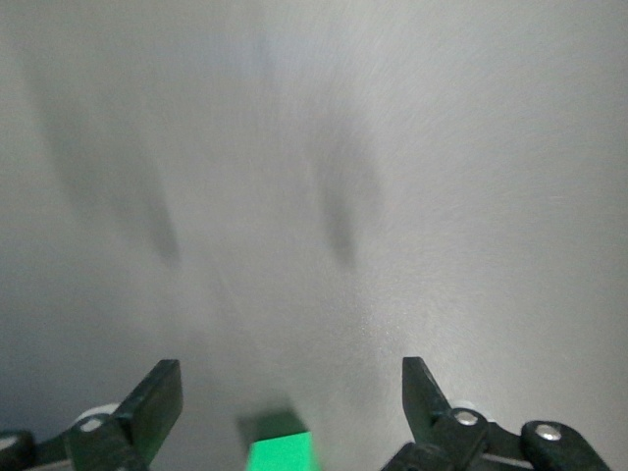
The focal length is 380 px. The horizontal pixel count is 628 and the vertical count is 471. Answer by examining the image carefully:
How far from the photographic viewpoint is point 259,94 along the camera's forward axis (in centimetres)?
18.6

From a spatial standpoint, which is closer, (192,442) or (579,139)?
(579,139)

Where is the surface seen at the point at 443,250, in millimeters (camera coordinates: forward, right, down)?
(202, 67, 6)

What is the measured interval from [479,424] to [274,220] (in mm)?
133

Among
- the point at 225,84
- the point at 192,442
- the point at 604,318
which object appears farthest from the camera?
the point at 192,442

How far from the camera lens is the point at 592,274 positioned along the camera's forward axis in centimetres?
20.3

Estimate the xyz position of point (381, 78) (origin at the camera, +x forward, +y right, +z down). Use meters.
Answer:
(0.184, 0.031, -0.078)

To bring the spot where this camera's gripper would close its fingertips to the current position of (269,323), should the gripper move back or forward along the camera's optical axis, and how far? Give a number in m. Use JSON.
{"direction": "forward", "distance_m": 0.049}

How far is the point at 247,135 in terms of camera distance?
0.19 meters

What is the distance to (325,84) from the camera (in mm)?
185

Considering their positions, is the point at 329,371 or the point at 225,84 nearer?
the point at 225,84

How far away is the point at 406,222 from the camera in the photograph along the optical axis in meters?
0.20

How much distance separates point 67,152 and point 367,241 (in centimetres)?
16.2

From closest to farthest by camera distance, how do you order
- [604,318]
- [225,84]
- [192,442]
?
[225,84]
[604,318]
[192,442]

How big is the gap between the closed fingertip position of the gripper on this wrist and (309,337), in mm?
51

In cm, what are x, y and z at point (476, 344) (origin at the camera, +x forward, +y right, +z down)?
(21.4, 9.0, 5.9)

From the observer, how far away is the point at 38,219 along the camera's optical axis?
0.661ft

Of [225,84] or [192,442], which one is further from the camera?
[192,442]

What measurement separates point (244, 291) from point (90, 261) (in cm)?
8.6

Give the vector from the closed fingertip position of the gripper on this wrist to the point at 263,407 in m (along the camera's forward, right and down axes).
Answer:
(0.060, -0.021, 0.037)

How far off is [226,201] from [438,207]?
11.0 cm

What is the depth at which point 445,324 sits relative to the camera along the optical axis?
0.21 m

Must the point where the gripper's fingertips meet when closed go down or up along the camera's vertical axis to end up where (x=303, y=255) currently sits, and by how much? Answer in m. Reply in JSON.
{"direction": "up", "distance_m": 0.054}

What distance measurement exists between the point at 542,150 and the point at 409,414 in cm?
14.4

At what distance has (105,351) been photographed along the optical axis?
218mm

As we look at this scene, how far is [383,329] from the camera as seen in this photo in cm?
21.3

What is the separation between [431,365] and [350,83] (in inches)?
6.26
